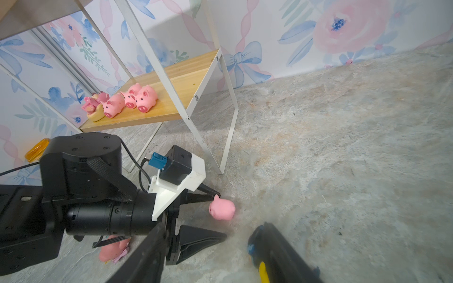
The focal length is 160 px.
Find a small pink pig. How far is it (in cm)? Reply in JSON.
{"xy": [222, 208], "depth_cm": 25.4}
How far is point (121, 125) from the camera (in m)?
0.293
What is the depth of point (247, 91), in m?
0.497
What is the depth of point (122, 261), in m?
0.288
